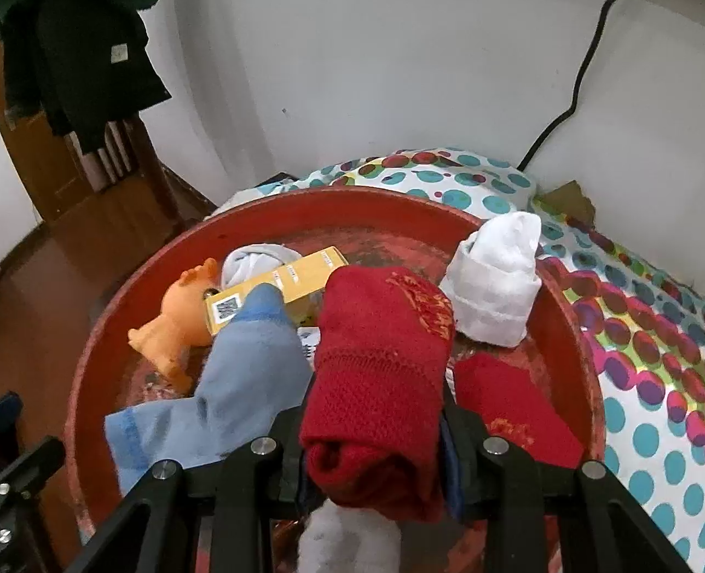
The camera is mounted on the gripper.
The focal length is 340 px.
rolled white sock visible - Yes
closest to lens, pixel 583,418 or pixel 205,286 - Pixel 583,418
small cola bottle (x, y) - Not in the image
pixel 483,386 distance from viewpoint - 14.9 centimeters
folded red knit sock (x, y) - 382,363
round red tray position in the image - 584,364
